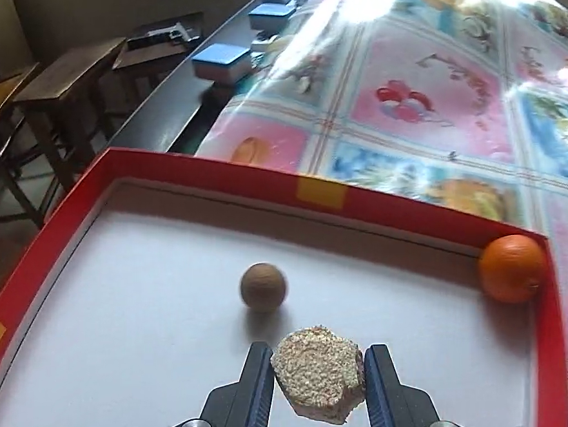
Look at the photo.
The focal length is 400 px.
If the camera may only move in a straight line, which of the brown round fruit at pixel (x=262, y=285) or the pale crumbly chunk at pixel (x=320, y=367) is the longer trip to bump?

the brown round fruit

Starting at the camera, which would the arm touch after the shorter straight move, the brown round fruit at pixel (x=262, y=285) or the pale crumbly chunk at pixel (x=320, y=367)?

the pale crumbly chunk

